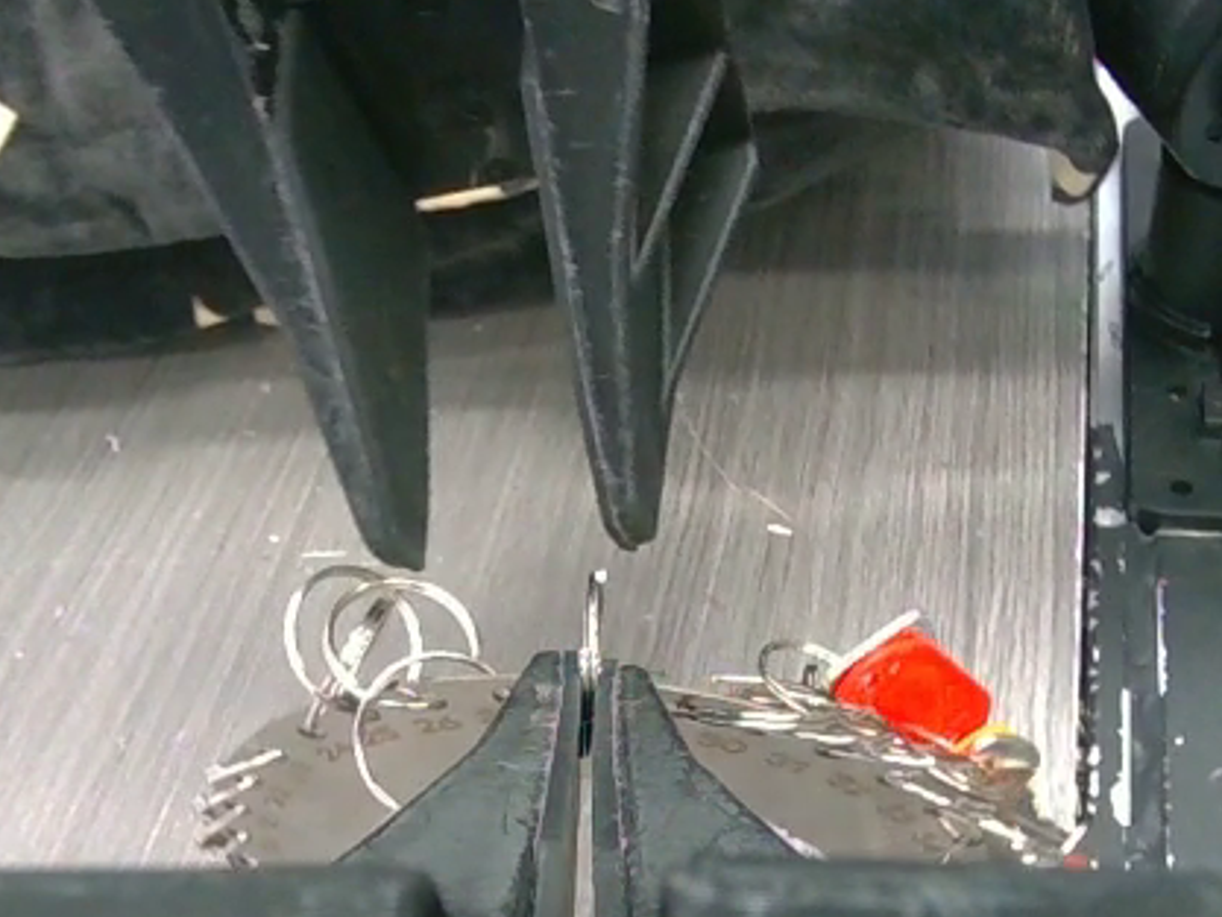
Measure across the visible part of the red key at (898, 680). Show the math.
Physical size ≈ 2.0 cm
Opposite edges: (867, 646), (956, 743)
Size in pixels = √((956 - 867)² + (743 - 646)²) = 132 px
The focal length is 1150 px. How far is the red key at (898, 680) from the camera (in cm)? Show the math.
Depth = focal length · physical size / size in pixels = 1150 · 2.0 / 132 = 17.4 cm
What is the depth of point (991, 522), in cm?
37.4
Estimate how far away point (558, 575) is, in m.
0.403
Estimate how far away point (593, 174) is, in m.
0.158
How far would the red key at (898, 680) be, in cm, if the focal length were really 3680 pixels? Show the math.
Depth = focal length · physical size / size in pixels = 3680 · 2.0 / 132 = 55.8 cm
